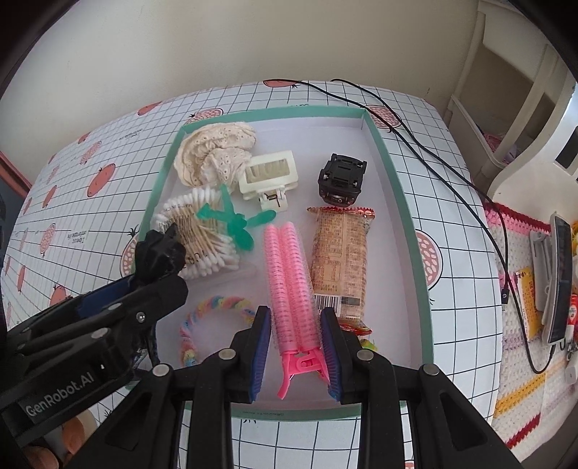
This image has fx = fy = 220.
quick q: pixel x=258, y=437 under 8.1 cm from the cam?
No.
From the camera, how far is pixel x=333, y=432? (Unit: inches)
Approx. 5.0 in.
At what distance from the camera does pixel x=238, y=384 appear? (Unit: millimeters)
Approx. 67 mm.
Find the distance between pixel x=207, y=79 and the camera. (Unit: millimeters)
Approx. 355 mm.
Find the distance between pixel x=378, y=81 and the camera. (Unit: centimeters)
Approx. 32.5 cm.
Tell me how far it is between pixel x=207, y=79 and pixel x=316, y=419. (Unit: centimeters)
Approx. 58.8 cm.
